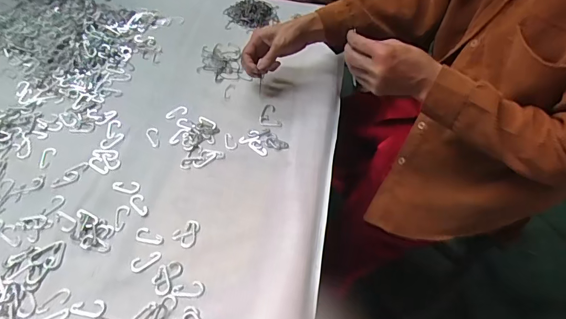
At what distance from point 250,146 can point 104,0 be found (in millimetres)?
532

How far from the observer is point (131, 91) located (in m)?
0.68

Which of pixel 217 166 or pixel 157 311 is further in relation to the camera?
pixel 217 166

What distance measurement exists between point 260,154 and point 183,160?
4.54 inches

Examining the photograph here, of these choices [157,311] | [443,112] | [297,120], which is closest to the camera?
[157,311]

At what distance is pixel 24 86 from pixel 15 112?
0.07 meters

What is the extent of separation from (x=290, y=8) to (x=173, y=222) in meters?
0.57

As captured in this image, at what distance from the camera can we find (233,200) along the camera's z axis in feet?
1.81

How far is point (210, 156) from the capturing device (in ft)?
1.96

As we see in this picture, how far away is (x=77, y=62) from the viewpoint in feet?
2.34

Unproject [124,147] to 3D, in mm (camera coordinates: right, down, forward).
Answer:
(-241, -17, 604)

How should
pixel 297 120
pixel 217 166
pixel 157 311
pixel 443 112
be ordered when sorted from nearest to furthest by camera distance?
pixel 157 311, pixel 443 112, pixel 217 166, pixel 297 120

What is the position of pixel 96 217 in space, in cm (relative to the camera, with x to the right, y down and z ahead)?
(-24.6, 7.7, 52.5)

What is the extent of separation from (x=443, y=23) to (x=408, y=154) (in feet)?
0.74

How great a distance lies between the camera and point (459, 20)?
64.7 cm

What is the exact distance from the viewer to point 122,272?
47.8 cm

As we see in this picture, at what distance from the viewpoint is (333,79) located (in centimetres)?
72.4

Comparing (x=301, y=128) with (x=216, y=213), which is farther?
(x=301, y=128)

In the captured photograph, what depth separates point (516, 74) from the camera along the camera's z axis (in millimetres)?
511

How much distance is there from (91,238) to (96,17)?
1.676 ft

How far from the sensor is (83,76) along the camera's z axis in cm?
69.5

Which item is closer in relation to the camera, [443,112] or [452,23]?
[443,112]

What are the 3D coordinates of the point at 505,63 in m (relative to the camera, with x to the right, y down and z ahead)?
(0.299, -0.129, 0.537)
